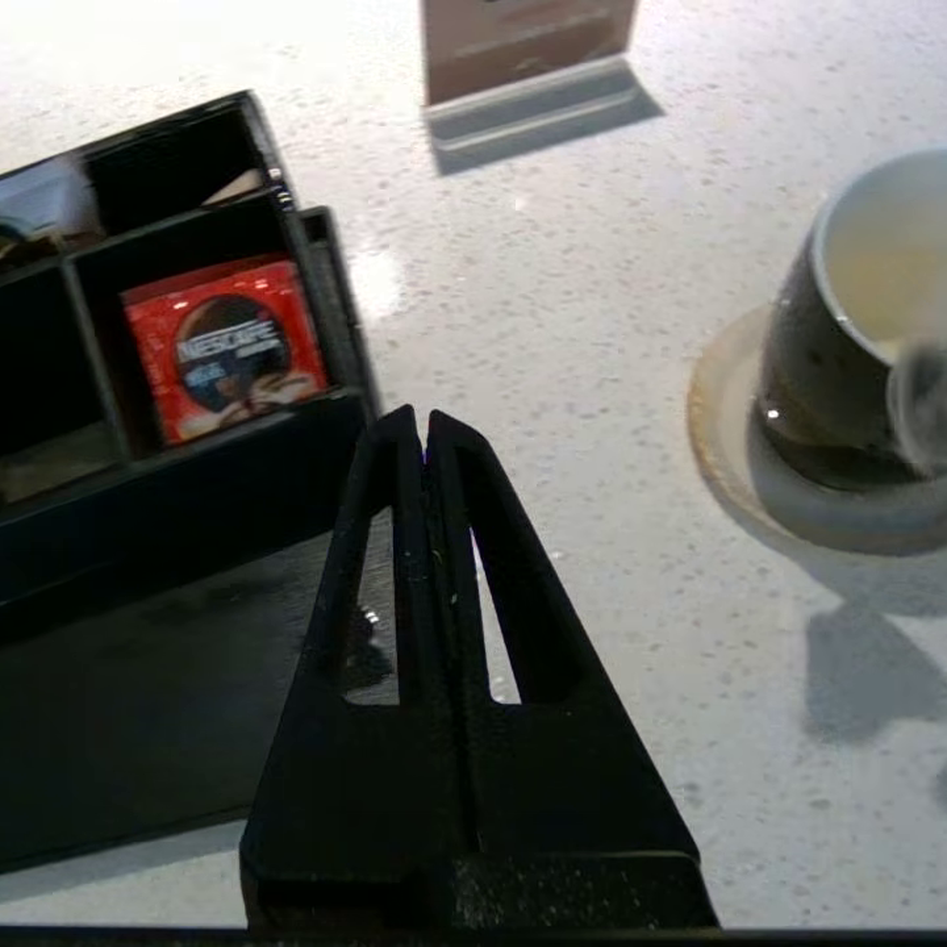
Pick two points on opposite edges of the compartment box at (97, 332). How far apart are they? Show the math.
True size ≈ 16.5 cm
Opposite edges: (40, 159), (181, 584)
Apparent size = √((181 - 40)² + (584 - 159)²) = 448 px
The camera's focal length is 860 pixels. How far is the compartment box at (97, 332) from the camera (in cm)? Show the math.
Distance from the camera = focal length × true size / apparent size = 860 × 16.5 / 448 = 31.7 cm
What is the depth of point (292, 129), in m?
0.428
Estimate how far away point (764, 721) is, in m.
0.298
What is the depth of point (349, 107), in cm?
42.9
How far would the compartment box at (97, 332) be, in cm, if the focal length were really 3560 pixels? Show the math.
Distance from the camera = focal length × true size / apparent size = 3560 × 16.5 / 448 = 131.1 cm
